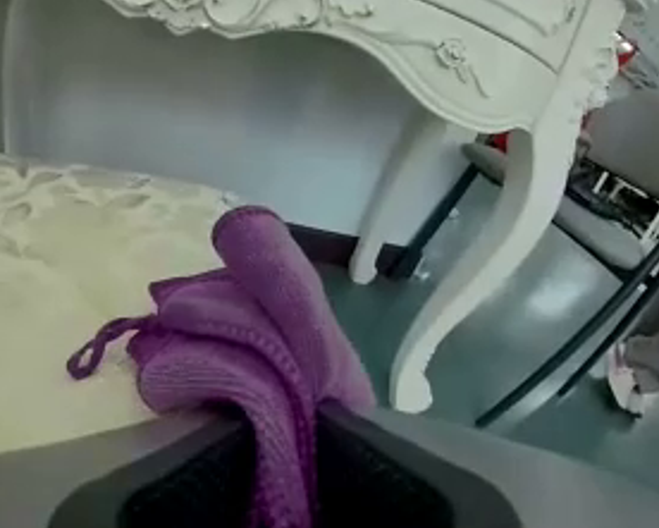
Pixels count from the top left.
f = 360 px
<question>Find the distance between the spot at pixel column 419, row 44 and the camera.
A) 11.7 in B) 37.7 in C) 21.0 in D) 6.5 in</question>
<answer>A</answer>
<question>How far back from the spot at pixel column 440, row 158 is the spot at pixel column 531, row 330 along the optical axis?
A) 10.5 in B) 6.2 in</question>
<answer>B</answer>
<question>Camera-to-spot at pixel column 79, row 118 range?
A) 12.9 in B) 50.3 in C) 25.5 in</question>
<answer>C</answer>
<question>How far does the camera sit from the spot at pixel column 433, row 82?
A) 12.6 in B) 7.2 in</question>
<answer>A</answer>
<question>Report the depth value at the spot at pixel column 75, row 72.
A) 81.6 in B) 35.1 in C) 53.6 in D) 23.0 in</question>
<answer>D</answer>
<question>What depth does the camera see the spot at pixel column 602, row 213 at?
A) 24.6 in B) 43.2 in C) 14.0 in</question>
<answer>A</answer>
